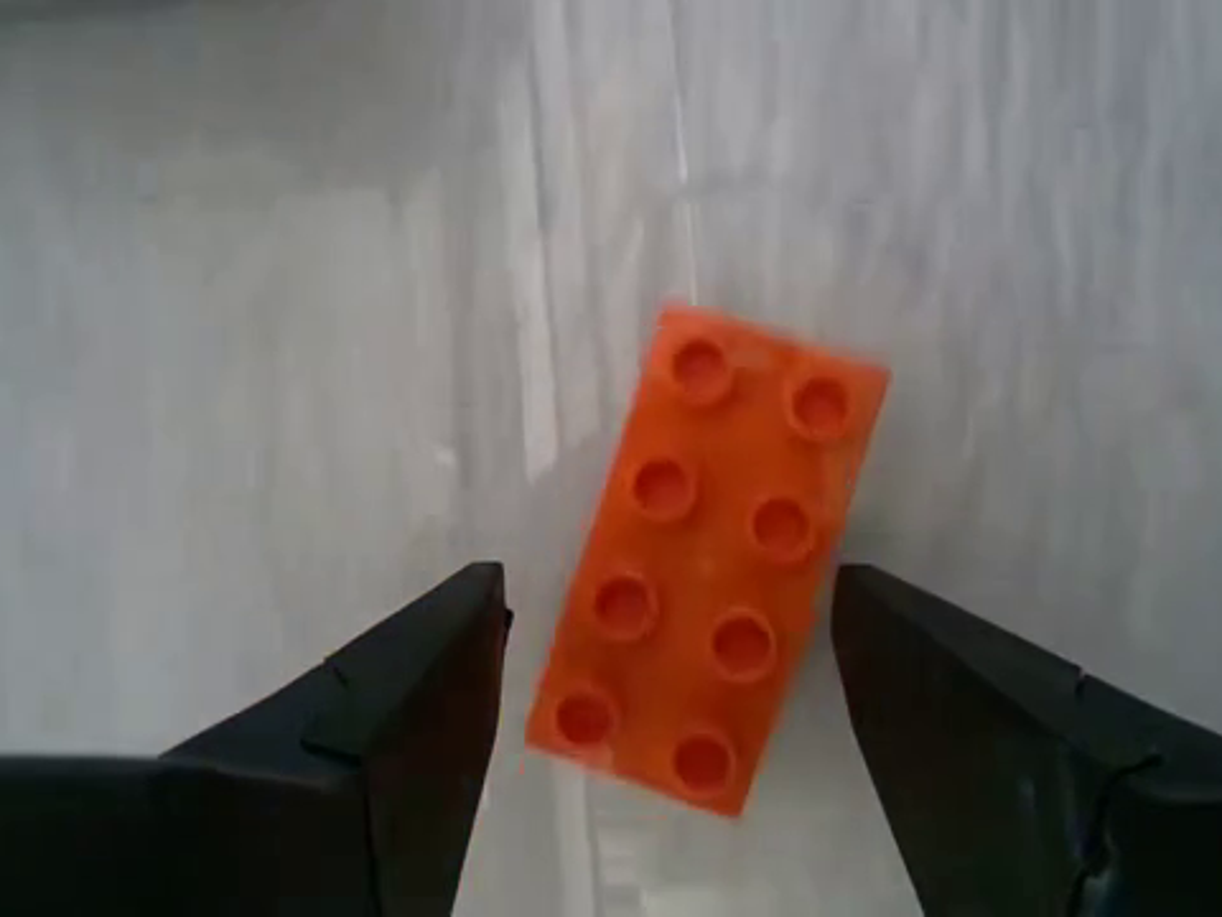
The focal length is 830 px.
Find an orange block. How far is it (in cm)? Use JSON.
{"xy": [686, 622], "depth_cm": 10.3}
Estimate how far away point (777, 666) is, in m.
0.101
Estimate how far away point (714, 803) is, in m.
0.102
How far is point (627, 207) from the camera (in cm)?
13.4
